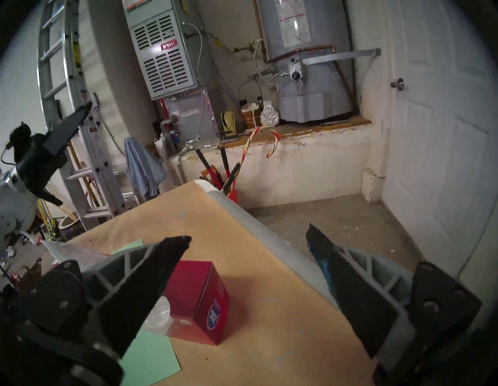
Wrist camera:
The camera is 24.4 cm above the tabletop.
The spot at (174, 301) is 7.7 cm above the tabletop.
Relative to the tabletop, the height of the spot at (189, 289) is 7.7 cm.
